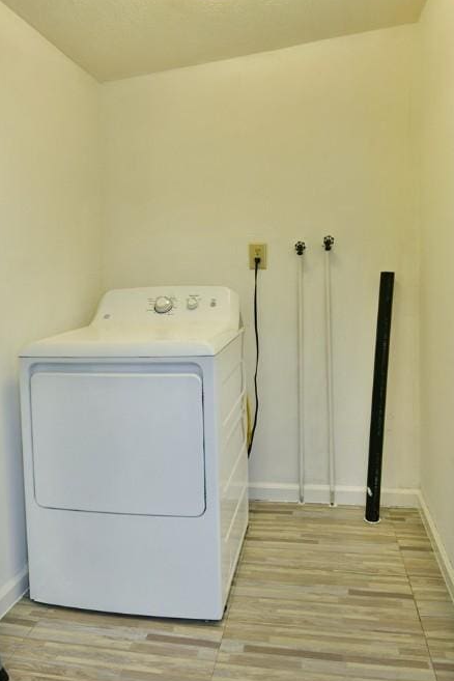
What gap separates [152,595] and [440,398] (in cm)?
119

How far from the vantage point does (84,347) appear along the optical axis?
156 cm

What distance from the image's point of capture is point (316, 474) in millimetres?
2391

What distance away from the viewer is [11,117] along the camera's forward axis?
171cm

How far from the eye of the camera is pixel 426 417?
84.3 inches

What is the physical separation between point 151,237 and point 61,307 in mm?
597

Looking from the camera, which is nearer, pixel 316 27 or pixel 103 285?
pixel 316 27

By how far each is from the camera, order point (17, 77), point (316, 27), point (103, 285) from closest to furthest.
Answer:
point (17, 77) < point (316, 27) < point (103, 285)

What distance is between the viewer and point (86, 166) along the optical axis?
7.50 ft

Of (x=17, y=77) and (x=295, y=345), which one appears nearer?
(x=17, y=77)

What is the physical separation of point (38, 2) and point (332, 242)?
143 cm

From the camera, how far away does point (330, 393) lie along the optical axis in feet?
7.65

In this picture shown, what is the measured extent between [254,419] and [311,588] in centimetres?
81

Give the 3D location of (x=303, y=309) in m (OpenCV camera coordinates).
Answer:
(0.35, -0.14, 2.33)

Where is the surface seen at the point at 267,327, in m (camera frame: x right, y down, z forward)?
(0.19, -0.06, 2.36)

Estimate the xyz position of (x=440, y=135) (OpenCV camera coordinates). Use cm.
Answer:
(75, -72, 177)

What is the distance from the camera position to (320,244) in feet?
7.51

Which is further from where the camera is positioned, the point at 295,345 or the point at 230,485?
the point at 295,345

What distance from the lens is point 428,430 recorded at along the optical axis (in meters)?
2.10

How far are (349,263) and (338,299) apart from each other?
17 cm

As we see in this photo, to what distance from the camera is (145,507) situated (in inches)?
61.9

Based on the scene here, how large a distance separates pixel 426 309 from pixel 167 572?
1.39 m

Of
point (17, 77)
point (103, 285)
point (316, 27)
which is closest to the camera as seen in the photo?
point (17, 77)
